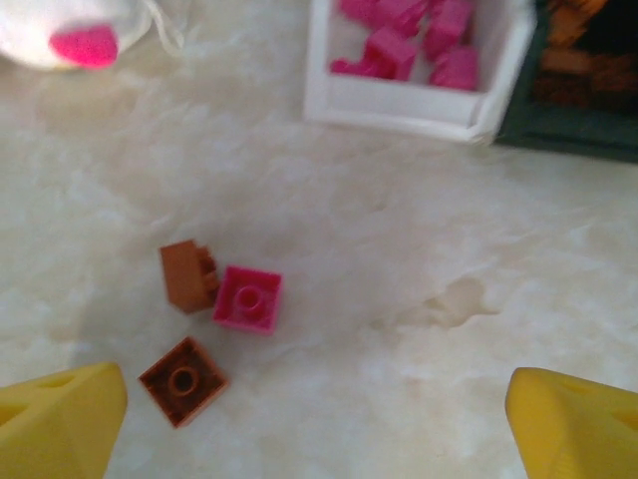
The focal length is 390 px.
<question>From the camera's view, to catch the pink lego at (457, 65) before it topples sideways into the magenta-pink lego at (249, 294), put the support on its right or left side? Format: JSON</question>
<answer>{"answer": "left"}</answer>
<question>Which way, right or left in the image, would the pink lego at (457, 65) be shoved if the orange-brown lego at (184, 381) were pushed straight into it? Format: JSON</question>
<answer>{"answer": "right"}</answer>
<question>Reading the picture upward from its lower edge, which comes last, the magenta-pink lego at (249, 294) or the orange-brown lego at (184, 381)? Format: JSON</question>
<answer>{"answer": "the magenta-pink lego"}</answer>
